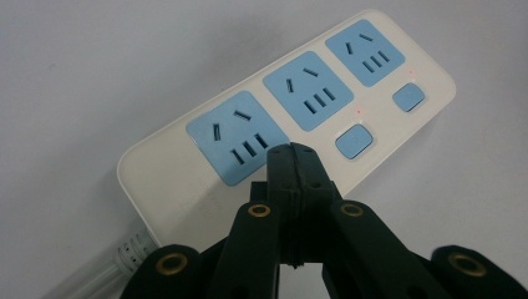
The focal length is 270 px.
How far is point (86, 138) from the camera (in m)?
0.14
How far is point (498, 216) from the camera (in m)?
0.15
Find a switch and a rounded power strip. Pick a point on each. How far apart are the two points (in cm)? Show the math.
Switch: pixel (354, 141), depth ≈ 12.5 cm
Rounded power strip: pixel (293, 112), depth ≈ 12.5 cm
Offset in the image plane ≈ 3.1 cm
Depth offset = 12.5 − 12.5 = 0.0 cm
Distance = √(offset in the image plane² + depth offset²) = √(3.1² + 0.0²) = 3.1 cm
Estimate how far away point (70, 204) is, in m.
0.13
